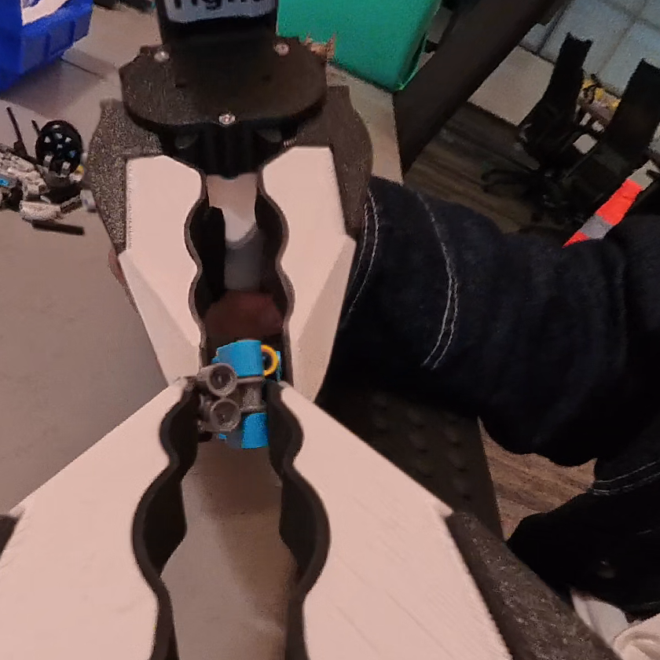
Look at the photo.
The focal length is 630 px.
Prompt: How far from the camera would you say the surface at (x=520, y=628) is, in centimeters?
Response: 8 centimeters.

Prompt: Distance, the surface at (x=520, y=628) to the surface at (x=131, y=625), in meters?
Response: 0.05 meters.

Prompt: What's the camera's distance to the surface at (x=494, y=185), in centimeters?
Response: 488 centimeters.

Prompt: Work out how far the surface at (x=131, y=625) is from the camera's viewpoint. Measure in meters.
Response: 0.07 meters.

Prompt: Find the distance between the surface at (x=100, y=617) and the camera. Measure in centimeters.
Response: 7 centimeters.

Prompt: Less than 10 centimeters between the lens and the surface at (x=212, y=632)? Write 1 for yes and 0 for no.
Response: 0

